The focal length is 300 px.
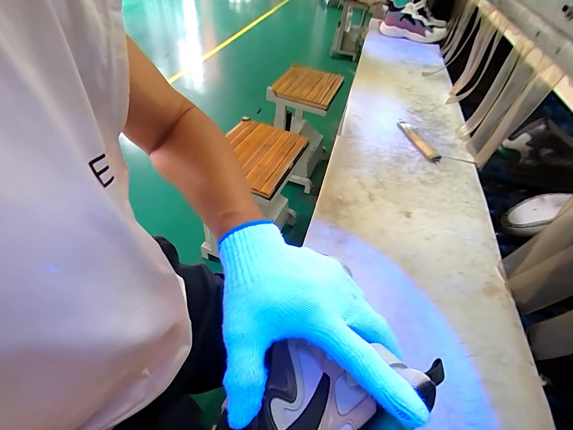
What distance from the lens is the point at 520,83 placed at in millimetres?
565

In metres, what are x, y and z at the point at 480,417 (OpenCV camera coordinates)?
(0.200, 0.209, 0.311)

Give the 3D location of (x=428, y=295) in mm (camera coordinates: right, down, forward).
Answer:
(192, 109, 408)

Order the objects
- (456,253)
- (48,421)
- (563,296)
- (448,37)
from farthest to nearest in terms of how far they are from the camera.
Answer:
(448,37) → (456,253) → (563,296) → (48,421)

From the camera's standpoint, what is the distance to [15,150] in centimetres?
17.5

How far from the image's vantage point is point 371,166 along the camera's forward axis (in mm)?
610

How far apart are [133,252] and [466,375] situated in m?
0.38

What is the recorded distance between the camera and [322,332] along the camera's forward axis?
0.735 feet

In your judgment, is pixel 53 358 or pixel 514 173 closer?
pixel 53 358

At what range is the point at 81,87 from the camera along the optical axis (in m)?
0.24

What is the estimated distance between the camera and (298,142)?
44.29 inches

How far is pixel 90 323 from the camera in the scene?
223 millimetres

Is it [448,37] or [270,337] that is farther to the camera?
[448,37]

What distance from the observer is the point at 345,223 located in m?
0.49

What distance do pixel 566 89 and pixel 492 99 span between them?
9.54 inches

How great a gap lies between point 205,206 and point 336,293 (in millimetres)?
170

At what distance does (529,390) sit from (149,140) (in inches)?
20.24

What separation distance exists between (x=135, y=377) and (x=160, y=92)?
0.33m

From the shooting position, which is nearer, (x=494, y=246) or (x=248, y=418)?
(x=248, y=418)

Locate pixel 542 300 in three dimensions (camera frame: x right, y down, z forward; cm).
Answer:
(32.1, 10.7, 37.7)

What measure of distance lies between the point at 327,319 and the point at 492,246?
0.39 meters

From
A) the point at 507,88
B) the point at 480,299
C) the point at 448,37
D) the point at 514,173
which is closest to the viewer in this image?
the point at 480,299

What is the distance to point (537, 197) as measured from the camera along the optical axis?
1.882ft
